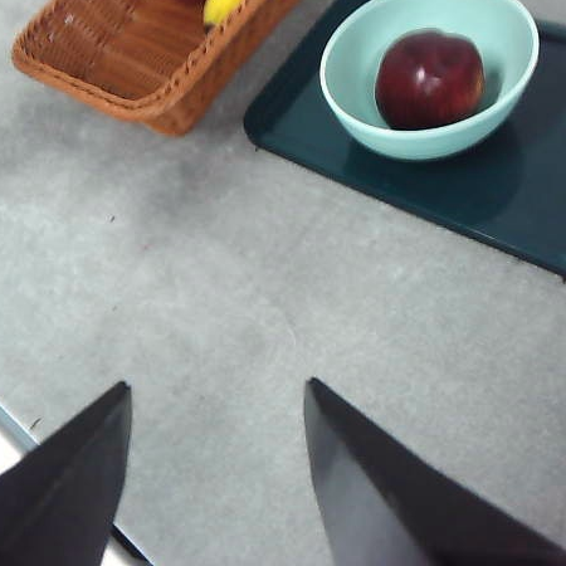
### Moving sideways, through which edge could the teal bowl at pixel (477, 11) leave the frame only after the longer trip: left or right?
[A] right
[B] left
B

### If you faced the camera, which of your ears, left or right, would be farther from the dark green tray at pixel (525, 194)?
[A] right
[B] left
A

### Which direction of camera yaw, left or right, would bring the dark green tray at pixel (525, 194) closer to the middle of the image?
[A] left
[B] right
B

